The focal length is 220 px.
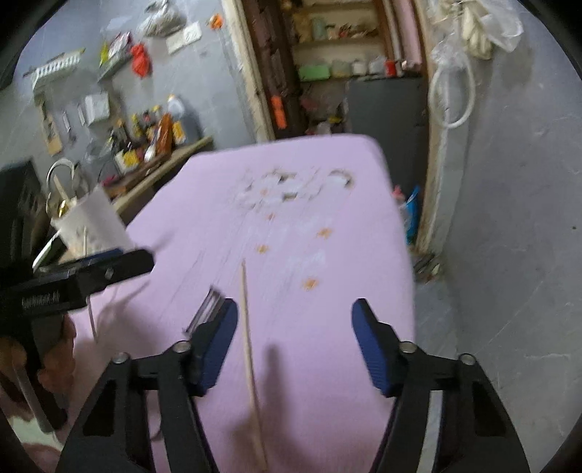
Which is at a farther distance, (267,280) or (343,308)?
(267,280)

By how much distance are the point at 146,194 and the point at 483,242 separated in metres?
1.141

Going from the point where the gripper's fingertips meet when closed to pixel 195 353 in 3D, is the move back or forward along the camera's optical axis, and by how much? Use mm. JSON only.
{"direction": "back", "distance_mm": 58}

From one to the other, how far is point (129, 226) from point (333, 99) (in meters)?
1.935

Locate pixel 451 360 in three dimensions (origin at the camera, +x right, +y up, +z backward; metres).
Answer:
(0.063, -0.045, -0.062)

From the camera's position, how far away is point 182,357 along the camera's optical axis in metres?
0.067

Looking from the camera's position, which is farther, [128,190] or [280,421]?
[128,190]

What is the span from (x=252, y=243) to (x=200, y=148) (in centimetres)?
80.2

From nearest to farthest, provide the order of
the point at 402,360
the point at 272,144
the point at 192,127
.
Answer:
the point at 402,360 → the point at 272,144 → the point at 192,127

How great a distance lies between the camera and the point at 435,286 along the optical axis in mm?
918

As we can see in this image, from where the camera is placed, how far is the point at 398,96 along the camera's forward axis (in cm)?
86.8

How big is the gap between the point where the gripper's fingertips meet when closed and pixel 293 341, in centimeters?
4.0

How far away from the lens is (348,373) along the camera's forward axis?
126mm

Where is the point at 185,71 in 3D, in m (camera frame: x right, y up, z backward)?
(-0.454, 0.738, -0.652)

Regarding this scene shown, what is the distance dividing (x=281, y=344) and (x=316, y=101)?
2.078 meters

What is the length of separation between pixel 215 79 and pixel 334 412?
101.9 centimetres

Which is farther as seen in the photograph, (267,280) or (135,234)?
(135,234)

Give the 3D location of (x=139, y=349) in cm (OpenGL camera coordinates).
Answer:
(-14.5, -9.9, -15.8)

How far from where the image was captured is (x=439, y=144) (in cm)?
67.7

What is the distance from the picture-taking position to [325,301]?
0.568 feet

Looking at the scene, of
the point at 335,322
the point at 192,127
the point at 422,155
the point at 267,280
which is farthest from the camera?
the point at 422,155

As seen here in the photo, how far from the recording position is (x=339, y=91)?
161.0 cm

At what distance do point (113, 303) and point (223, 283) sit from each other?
16.7 centimetres

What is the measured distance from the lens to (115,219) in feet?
0.740

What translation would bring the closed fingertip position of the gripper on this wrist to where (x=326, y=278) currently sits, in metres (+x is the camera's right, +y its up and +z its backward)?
(0.028, 0.008, -0.060)

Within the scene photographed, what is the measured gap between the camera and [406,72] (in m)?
0.836

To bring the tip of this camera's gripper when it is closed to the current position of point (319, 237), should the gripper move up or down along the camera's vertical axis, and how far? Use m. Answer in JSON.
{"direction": "up", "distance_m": 0.044}
